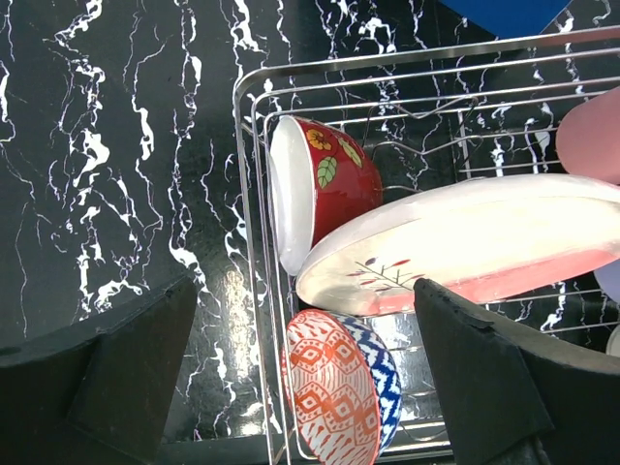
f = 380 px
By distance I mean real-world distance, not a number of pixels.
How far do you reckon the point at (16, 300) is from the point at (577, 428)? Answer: The distance is about 44.9 cm.
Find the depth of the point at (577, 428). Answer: The camera is 6.2 cm from the point at (577, 428).
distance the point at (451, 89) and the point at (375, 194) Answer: My estimate is 17.8 cm.
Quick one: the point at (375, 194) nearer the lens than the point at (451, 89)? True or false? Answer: True
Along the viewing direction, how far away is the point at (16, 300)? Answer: Roughly 36.4 cm.
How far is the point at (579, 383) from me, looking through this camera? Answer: The depth is 6.0 cm.
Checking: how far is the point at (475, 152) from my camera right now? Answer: It's 36.5 cm away.
